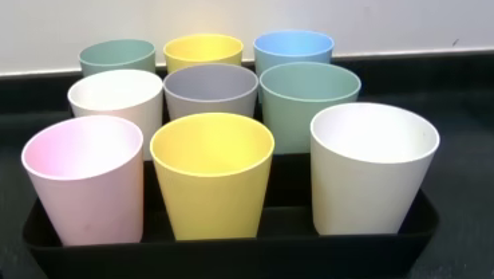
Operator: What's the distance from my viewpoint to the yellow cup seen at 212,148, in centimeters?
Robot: About 30.3 cm.
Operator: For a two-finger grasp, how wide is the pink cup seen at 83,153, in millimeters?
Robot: Around 68 mm, I'd say.
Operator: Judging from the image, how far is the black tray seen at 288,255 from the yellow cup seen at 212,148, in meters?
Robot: They're about 0.088 m apart.
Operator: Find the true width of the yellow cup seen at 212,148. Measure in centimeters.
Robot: It measures about 6.5 cm.
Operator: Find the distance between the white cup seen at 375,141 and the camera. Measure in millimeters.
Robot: Its depth is about 301 mm.
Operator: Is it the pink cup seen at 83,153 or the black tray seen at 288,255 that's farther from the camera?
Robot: The pink cup is further.
